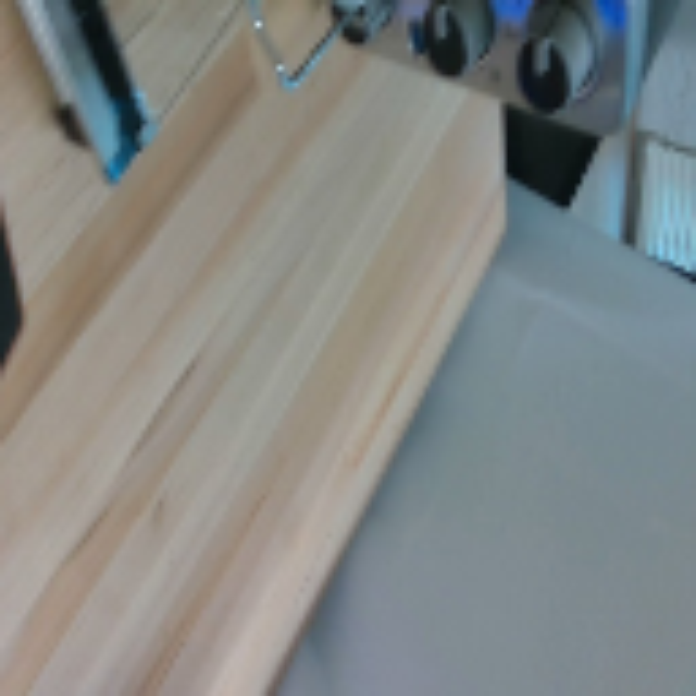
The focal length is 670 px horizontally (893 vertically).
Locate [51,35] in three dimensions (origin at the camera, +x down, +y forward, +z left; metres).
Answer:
(-0.099, 0.289, 0.127)

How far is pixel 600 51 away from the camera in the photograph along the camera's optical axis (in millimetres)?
337

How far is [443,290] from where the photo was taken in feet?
2.328

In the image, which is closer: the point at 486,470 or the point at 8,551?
the point at 8,551

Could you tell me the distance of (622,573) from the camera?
2.087 feet

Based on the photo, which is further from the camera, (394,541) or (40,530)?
(394,541)

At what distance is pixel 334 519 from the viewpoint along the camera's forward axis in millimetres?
642

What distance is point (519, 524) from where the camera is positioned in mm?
670

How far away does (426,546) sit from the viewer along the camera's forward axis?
2.215 feet

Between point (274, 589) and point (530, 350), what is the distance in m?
0.346

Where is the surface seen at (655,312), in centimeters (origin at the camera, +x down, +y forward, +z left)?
(-2.7, 74.0, -33.5)

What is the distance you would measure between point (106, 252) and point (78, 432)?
0.080 meters

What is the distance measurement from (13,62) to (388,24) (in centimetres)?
20.6

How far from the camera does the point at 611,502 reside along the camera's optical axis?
26.14 inches

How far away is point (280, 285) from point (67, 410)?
0.169 m

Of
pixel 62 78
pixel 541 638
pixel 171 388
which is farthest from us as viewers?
pixel 541 638

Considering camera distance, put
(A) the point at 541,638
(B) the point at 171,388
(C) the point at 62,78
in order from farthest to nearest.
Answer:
(A) the point at 541,638 → (B) the point at 171,388 → (C) the point at 62,78

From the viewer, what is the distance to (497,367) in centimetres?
74.4

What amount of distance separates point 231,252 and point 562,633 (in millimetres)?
407

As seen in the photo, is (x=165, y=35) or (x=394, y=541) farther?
(x=394, y=541)

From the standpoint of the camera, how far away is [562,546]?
2.147 feet

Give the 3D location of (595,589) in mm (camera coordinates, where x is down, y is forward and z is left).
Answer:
(171, 634, -231)
